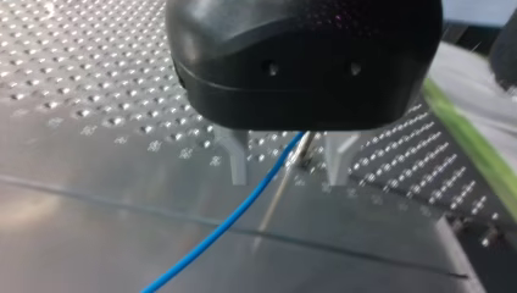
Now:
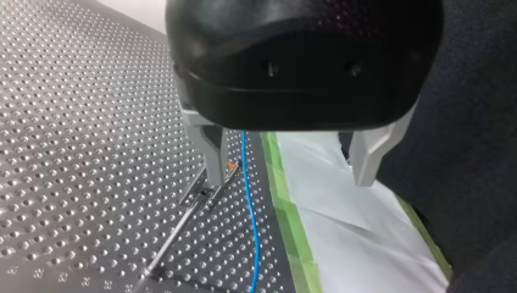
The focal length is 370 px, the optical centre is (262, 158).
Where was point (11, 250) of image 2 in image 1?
[118, 120]
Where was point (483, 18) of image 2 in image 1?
out of view
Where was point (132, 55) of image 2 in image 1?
out of view
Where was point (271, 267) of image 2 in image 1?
[459, 175]
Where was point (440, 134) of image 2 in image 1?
out of view
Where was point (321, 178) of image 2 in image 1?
[484, 100]
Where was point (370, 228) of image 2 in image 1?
out of view
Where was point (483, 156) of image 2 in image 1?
out of view
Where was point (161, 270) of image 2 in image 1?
[310, 160]
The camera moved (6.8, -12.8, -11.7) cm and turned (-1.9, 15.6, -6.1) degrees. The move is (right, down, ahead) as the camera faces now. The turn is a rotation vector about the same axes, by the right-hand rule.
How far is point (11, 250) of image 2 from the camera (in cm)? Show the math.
Same point in image 1: (118, 120)
Lens distortion: small
Without the rotation = (118, 120) rotated by (1.9, -15.6, 6.1) degrees = (-10, 77)
Disparity in y = 77 - 250 = -173 px
Pixels from centre = 77 - 158 = -81 px
Depth = (focal length × move down - pixels from centre × move ahead) / disparity = (370 × (-12.8) - (-81) × (-11.7)) / (-173) = (-4736 - 947.7) / (-173) = -5683.7 / (-173) = 32.9 cm
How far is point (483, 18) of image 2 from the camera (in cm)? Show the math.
Same point in image 1: out of view, so can't triangulate
Depth ≈ 79.0 cm
